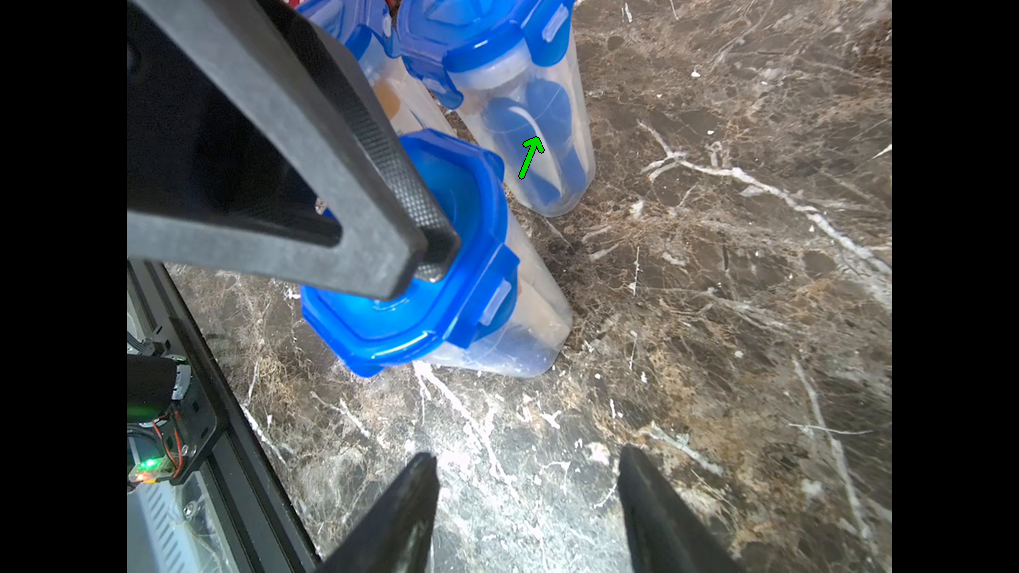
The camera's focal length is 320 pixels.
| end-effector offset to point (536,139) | right: 0 cm / up: 8 cm / forward: 14 cm |
